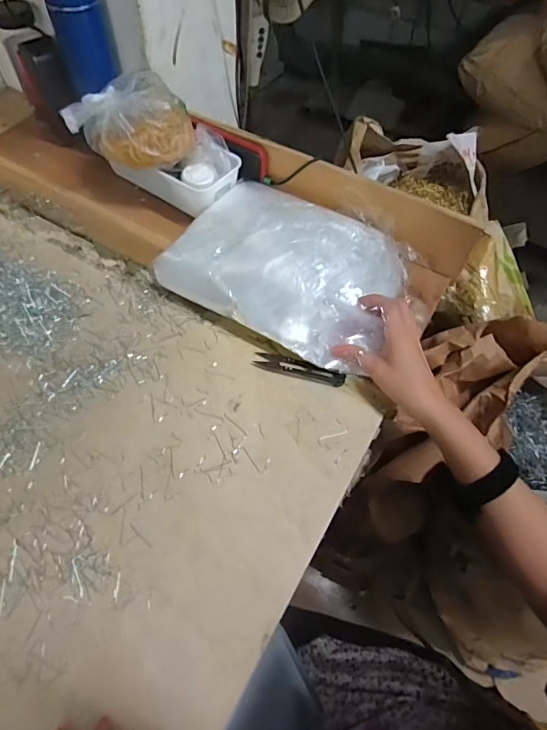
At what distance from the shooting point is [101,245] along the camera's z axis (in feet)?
1.89

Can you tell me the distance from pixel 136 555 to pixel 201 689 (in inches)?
4.55

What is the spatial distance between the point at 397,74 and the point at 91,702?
242.3 cm

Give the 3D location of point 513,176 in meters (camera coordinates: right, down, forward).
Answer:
(0.951, -0.745, 1.742)

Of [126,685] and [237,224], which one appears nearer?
[126,685]

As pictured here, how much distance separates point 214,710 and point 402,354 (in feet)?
1.12

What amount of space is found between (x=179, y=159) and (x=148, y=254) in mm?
127

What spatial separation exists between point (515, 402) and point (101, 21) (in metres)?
0.72

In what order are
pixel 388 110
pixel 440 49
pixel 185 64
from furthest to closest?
1. pixel 388 110
2. pixel 440 49
3. pixel 185 64

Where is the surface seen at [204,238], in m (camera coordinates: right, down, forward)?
(-0.082, -0.150, 0.524)

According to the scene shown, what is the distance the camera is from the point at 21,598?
1.199 feet

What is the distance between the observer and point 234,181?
1.952 feet

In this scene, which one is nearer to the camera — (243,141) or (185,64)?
(243,141)

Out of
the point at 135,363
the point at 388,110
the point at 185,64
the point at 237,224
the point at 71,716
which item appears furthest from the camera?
the point at 388,110

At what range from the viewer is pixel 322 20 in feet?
6.79

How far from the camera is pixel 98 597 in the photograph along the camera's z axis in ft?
1.21

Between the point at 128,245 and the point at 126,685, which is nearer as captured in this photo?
the point at 126,685

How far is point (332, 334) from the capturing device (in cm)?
48.0

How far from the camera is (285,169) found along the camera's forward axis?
0.58m

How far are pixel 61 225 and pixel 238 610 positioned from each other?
519 mm

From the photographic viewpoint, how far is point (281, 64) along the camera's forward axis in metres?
2.26

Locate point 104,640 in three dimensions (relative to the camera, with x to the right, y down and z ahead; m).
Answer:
(-0.137, 0.222, 0.355)

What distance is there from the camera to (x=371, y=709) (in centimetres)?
46.4
